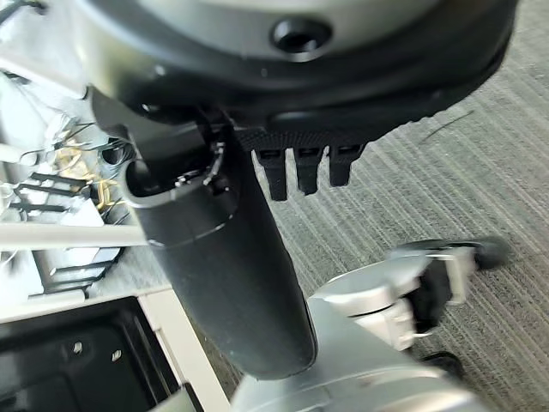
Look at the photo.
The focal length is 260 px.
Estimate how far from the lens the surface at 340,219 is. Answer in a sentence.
In this image, the depth of the surface at 340,219 is roughly 63.8 cm.
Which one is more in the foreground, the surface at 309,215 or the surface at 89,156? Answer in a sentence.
The nearer to the camera, of the surface at 309,215 and the surface at 89,156, is the surface at 309,215.
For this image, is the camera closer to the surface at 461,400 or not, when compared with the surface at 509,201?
yes
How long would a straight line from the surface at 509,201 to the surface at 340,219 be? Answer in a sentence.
The estimated distance from the surface at 340,219 to the surface at 509,201 is 33.2 cm.
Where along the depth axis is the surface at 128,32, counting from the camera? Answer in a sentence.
Measured from the camera, the surface at 128,32 is 4.2 cm away.
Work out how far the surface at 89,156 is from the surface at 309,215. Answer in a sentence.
A string stretched from the surface at 89,156 to the surface at 309,215 would measure 90.7 cm.
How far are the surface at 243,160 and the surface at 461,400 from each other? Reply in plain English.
Straight-line distance, the surface at 243,160 to the surface at 461,400: 14.8 cm.
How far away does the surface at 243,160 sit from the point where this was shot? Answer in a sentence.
The picture puts the surface at 243,160 at a depth of 6.7 cm.
